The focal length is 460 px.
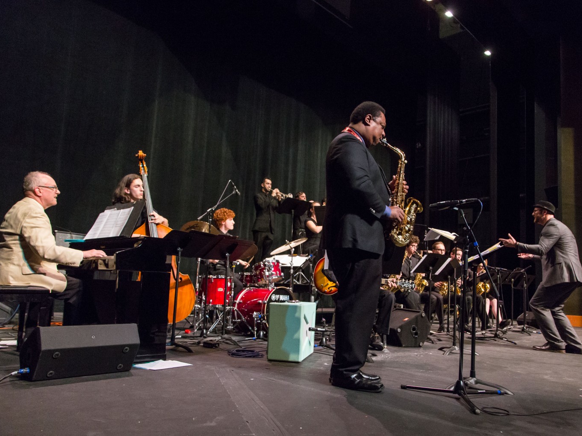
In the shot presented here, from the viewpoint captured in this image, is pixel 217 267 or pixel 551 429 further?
pixel 217 267

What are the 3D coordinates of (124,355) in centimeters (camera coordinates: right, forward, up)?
(-110, 304, -91)

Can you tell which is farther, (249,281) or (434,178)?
(434,178)

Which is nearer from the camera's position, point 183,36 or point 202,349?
point 202,349

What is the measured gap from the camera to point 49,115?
7274 mm

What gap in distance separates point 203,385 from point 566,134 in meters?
9.47

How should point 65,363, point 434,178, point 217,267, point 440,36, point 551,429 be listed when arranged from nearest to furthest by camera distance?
point 551,429 < point 65,363 < point 217,267 < point 434,178 < point 440,36

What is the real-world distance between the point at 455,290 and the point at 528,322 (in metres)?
4.83

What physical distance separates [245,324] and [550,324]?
3627mm

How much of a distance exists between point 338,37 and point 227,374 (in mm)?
10099

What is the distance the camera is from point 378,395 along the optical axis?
2.68 metres

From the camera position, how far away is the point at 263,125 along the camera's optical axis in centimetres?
1064

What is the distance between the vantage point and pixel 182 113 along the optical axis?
29.9 ft

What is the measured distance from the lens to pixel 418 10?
35.7ft

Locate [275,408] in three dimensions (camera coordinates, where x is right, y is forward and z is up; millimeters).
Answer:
(-78, 2331, -972)

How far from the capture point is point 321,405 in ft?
7.93

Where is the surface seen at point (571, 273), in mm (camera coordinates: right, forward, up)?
(3190, 5173, -627)

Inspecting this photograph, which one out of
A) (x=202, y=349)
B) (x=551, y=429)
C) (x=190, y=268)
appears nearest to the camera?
(x=551, y=429)

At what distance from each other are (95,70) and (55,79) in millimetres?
712

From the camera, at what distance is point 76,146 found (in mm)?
7568

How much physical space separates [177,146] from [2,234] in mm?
5670

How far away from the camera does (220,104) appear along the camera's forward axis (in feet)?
32.0

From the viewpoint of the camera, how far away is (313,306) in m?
4.40
